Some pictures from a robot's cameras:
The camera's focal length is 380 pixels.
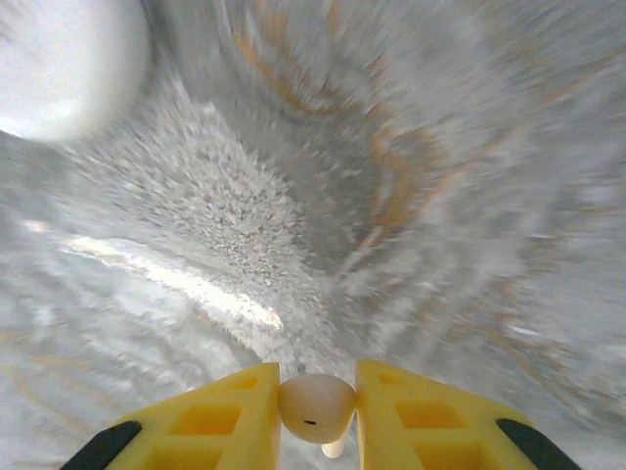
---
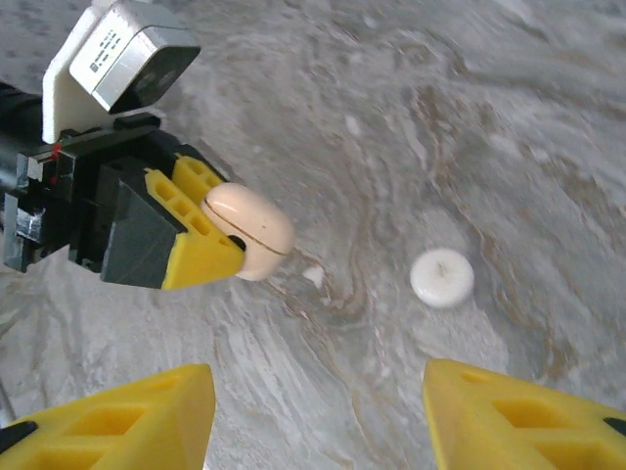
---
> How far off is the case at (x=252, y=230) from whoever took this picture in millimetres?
196
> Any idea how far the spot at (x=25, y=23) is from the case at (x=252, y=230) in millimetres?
620
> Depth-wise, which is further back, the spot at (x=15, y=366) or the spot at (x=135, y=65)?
spot at (x=15, y=366)
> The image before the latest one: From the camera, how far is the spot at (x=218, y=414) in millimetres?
72
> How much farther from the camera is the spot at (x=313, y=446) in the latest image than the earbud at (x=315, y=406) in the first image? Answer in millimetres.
206
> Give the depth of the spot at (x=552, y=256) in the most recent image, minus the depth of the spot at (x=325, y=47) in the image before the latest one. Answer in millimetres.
208
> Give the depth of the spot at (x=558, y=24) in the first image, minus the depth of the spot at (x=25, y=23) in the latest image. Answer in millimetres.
-464
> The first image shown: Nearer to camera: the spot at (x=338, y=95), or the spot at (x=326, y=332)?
spot at (x=338, y=95)
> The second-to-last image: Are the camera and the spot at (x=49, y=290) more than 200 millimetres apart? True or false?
False
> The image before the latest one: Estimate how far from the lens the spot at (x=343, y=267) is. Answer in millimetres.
121
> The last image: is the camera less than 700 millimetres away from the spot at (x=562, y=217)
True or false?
True
